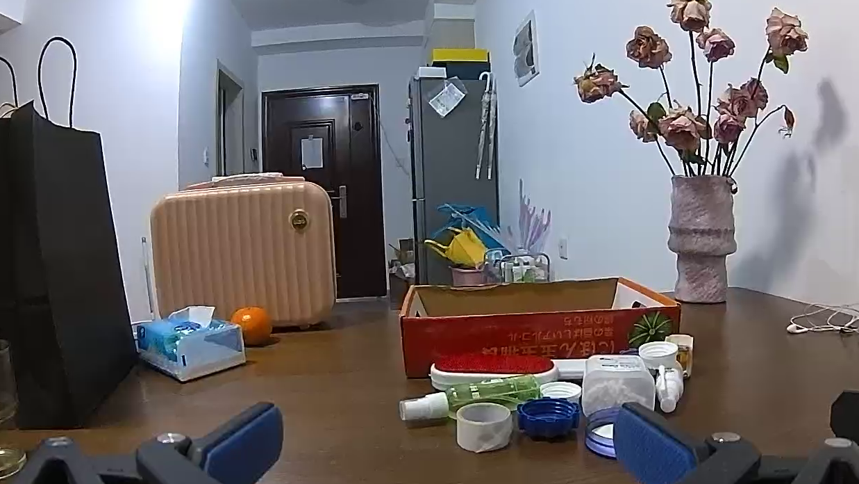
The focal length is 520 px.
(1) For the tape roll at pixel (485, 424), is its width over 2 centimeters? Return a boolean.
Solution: True
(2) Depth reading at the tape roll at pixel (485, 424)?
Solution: 39.6 centimeters.
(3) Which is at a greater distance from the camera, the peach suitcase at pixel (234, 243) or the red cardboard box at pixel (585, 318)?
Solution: The peach suitcase.
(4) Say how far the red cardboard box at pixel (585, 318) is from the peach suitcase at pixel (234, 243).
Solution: 54.4 centimeters.
